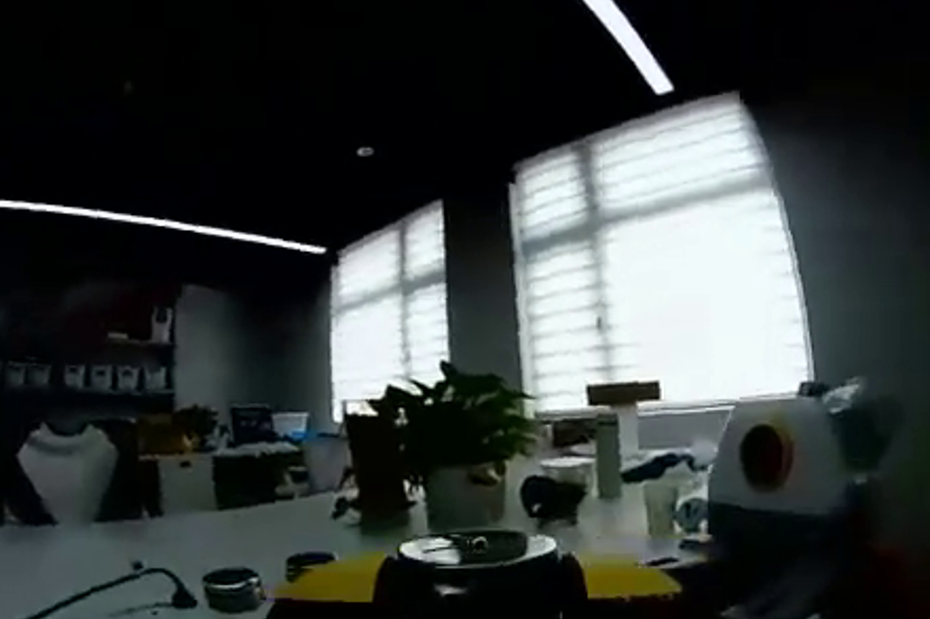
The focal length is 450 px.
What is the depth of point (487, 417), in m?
0.963
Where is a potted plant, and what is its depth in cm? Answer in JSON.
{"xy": [461, 427], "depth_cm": 95.7}
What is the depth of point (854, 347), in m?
1.480
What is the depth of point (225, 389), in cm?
447.2
